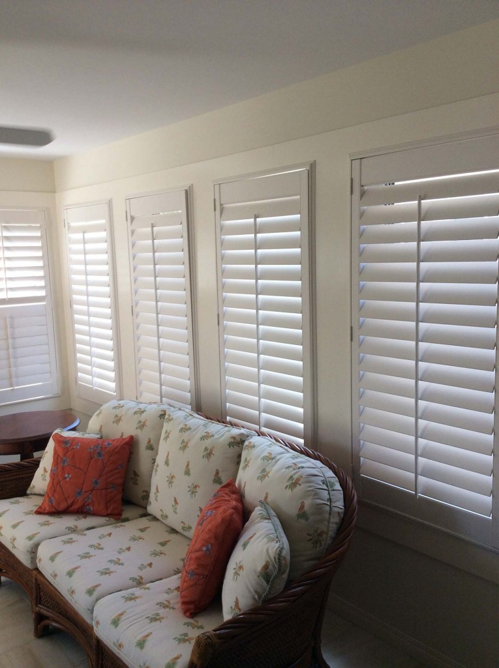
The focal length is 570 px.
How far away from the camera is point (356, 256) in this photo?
2.35m

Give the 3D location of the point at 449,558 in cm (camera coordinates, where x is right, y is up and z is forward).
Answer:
(75, -85, 216)

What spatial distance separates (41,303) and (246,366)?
2218 mm

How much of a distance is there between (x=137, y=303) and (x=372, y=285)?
1.85m

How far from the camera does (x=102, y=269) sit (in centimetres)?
400

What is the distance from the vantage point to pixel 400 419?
2256mm

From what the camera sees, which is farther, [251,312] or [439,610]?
[251,312]

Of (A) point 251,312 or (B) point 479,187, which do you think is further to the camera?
(A) point 251,312

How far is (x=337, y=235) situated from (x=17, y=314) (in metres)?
2.83

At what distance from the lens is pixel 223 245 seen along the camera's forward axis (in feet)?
9.84

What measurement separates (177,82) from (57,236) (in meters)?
2.37

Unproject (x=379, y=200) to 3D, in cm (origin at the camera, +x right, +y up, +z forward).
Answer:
(51, 52, 224)

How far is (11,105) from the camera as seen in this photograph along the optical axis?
277 cm

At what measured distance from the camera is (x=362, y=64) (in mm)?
2262

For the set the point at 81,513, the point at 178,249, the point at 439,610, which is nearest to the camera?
the point at 439,610

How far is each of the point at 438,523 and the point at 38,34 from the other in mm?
2239

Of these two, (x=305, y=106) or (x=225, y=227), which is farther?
(x=225, y=227)

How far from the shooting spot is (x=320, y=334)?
2.57 m

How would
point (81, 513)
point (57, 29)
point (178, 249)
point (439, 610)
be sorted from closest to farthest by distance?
point (57, 29), point (439, 610), point (81, 513), point (178, 249)

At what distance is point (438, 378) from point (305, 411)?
730 millimetres

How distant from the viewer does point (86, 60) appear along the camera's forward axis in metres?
2.17

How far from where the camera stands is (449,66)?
1988 mm

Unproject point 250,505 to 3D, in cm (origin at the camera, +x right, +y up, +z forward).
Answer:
(0, -65, 217)
